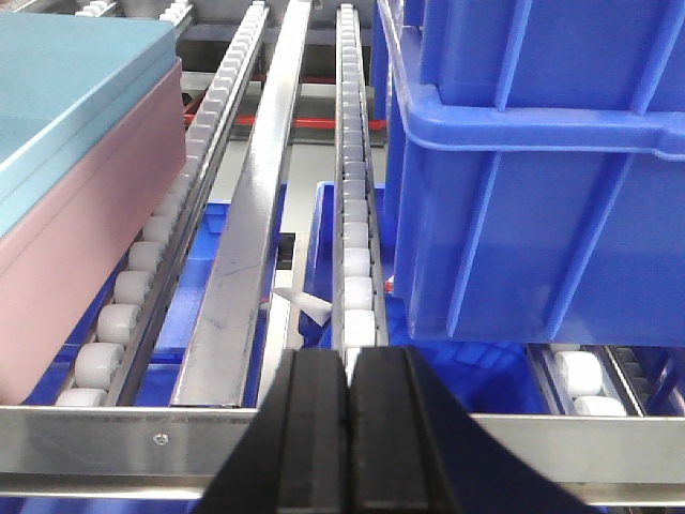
Question: For this image, is the camera closer to the spot at (196, 423) or not, when compared with the pink box at (75, 269)? Return a boolean.
Answer: true

Question: Depth of the spot at (435, 486) from the viewer? I need it in millimetres.
Answer: about 71mm

Question: Okay, the spot at (621, 237) versus the spot at (264, 124): which one's closer to the camera?
Answer: the spot at (621, 237)

Question: Of the spot at (579, 36) and the spot at (635, 422), which sits deeper in the scene?
Answer: the spot at (635, 422)

Question: Find the distance between the spot at (621, 237) and the pink box at (75, 269). I need it in millimetres.
Answer: about 331mm

